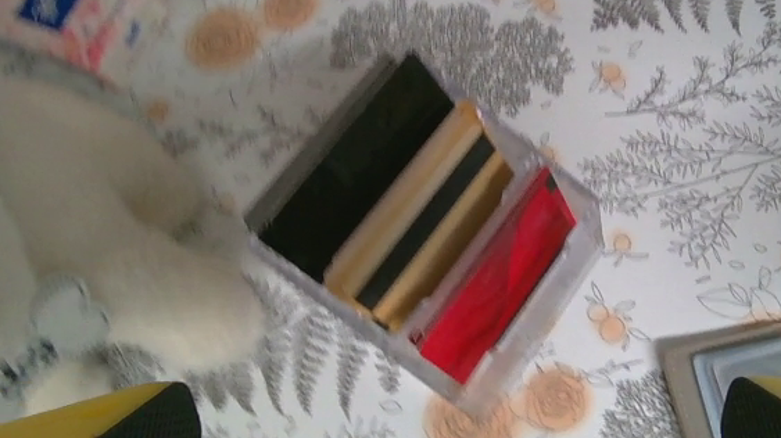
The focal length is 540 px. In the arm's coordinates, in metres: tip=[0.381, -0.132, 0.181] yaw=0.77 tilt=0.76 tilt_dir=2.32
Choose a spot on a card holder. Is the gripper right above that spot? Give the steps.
Card holder: at (470, 230)
Spot straight below the gripper: (449, 390)
Gap right in the image ≈ 0.010 m
Gap up in the image ≈ 0.065 m
Image right, in the arm's axes = (cos(yaw), sin(yaw)) = (cos(0.77), sin(0.77)) = (0.718, 0.696)
Image up, in the arm's axes = (-sin(yaw), cos(yaw)) = (-0.696, 0.718)
Move = gap right × image right + gap up × image up = 0.010 × (0.718, 0.696) + 0.065 × (-0.696, 0.718) = (-0.038, 0.054) m
Goal = tip + move = (0.381, -0.132) + (-0.038, 0.054) = (0.343, -0.078) m
Distance to move = √((-0.038)² + 0.054²) = 0.066 m
Lined up (within 0.02 m)? 0.066 ≥ 0.02, so no
